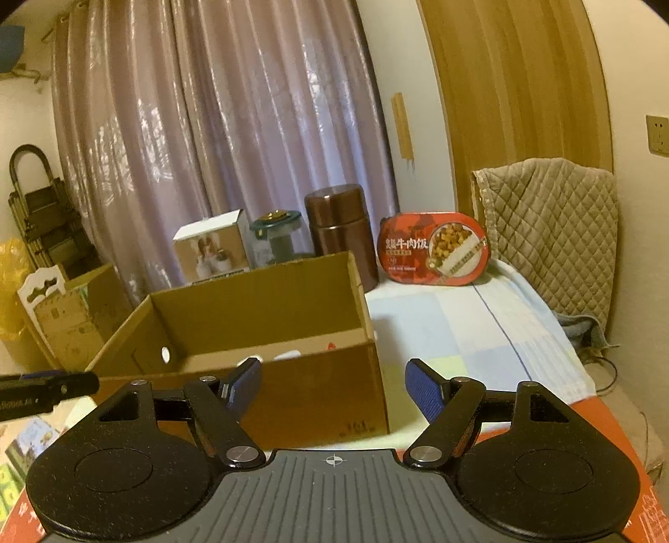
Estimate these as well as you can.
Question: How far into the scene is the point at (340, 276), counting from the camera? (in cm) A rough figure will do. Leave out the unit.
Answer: 44

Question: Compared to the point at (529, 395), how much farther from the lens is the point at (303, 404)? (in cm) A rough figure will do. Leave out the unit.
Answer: 19

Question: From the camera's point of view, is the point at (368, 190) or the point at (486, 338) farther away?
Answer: point at (368, 190)

